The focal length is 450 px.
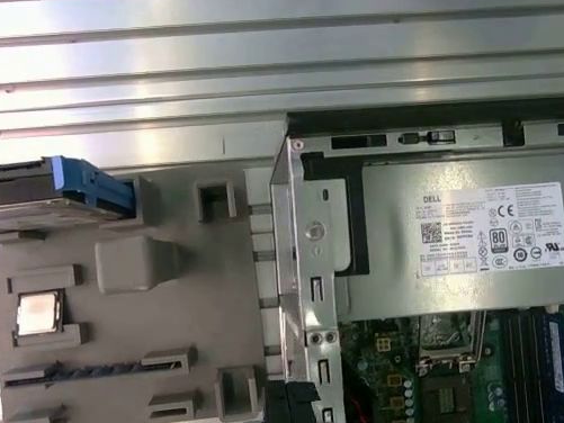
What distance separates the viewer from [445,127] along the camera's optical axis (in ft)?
0.722

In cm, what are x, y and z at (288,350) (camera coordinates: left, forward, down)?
(-0.5, 30.0, 9.5)

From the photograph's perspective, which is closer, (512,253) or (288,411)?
(288,411)

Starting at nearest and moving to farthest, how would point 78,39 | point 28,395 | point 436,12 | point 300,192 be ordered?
1. point 300,192
2. point 28,395
3. point 78,39
4. point 436,12

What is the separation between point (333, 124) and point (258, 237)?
180mm

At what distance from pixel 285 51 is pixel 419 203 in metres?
0.224

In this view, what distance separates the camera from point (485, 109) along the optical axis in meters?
0.220

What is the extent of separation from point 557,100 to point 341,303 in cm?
14.3

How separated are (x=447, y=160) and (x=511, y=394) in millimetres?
241

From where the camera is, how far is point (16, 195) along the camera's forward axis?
216 mm

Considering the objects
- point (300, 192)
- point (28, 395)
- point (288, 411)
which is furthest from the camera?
point (28, 395)

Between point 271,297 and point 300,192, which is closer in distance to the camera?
point 300,192

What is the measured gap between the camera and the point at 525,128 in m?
0.223

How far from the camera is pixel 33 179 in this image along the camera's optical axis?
0.217m

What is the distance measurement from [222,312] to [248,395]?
2.70 inches

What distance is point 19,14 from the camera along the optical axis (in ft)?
1.240

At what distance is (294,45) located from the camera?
0.393 meters

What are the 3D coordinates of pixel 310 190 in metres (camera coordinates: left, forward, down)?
(-0.013, 0.210, -0.010)

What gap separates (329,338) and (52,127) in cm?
30.3

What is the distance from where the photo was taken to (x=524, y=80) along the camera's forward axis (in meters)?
0.407

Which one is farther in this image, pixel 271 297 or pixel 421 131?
pixel 271 297

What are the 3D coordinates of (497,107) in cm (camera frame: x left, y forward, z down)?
(-10.3, 22.0, -5.0)

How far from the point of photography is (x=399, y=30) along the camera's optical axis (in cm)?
40.2
